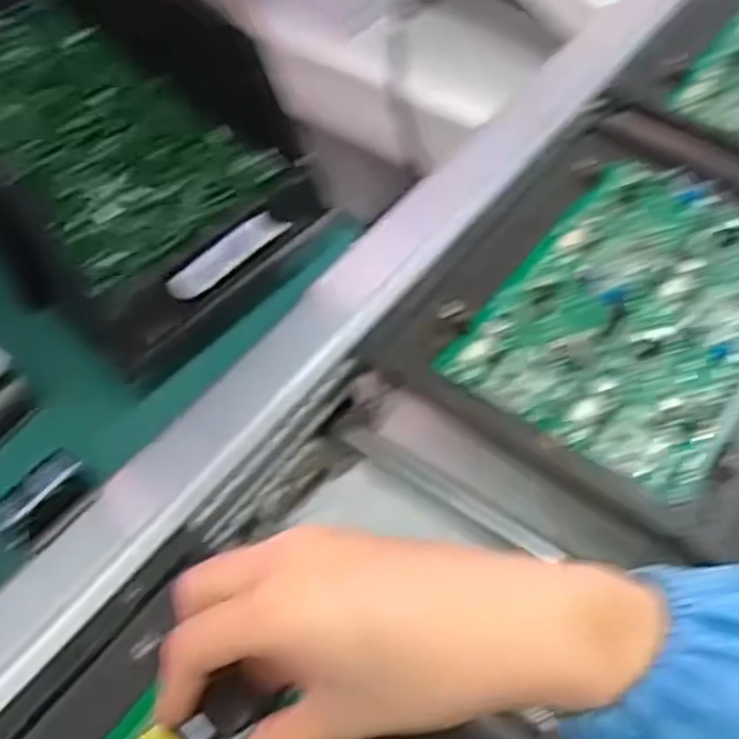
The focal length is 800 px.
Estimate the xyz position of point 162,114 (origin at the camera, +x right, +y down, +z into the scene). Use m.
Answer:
(-0.119, -0.146, 0.480)

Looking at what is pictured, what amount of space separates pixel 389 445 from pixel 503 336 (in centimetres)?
10.7

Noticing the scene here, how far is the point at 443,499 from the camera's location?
1.627 feet

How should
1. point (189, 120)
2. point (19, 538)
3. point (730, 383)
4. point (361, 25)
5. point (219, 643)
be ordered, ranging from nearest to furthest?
point (219, 643) → point (19, 538) → point (730, 383) → point (189, 120) → point (361, 25)

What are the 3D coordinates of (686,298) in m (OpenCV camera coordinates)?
(0.191, -0.042, 0.473)

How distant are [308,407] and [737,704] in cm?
27.3

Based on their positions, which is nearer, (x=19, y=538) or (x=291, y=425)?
(x=19, y=538)

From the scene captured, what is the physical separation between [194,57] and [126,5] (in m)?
0.045

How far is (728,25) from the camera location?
646 mm

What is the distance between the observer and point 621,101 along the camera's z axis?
0.598m

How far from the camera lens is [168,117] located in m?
0.480

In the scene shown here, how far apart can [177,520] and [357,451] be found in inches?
5.71

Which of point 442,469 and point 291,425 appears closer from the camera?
point 291,425

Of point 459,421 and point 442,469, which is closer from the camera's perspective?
point 459,421

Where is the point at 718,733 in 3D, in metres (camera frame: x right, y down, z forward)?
(0.106, 0.111, 0.231)

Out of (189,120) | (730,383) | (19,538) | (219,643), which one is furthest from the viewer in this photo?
(189,120)

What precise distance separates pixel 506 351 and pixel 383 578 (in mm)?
228

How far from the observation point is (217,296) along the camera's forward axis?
0.431 metres

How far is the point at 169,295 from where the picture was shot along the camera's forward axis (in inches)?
15.91

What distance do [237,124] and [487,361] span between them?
197mm

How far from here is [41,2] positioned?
505 mm

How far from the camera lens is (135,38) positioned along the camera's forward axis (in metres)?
0.468

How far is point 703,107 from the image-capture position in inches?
23.08
